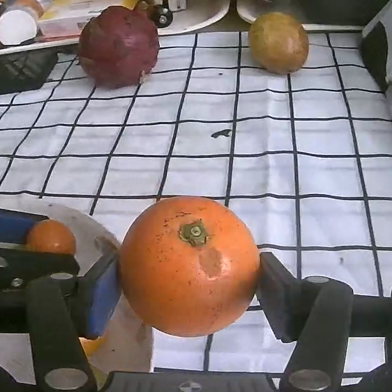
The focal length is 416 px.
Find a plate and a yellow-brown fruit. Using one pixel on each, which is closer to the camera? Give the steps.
Plate: pixel (90, 224), depth ≈ 23.5 cm
Yellow-brown fruit: pixel (278, 42), depth ≈ 34.2 cm
Comparison: 23.5 < 34.2
Answer: plate
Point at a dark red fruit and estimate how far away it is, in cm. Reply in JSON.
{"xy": [119, 46], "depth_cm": 34.7}
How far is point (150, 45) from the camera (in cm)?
36.5
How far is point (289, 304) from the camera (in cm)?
9.2
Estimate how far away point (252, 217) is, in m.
0.259
